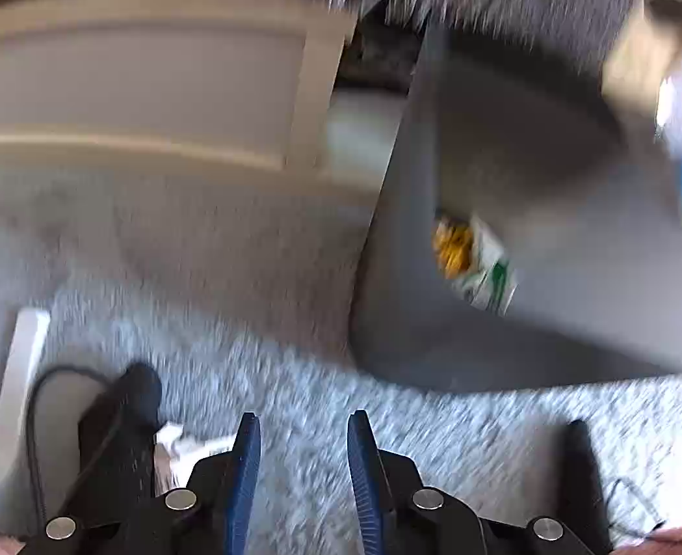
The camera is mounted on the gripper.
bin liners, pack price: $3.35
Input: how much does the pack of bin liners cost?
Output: $3.35
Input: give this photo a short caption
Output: gripper over carpet beside a dark bin
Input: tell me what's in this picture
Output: a black two-fingered gripper is held above a grey carpet, with a dark open bin holding some wrappers, a pale wooden panel and a bit of white litter on the floor.
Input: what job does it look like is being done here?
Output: it looks like someone is picking up litter and putting it in a bin.
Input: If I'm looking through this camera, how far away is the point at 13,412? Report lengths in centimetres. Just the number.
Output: 25.3
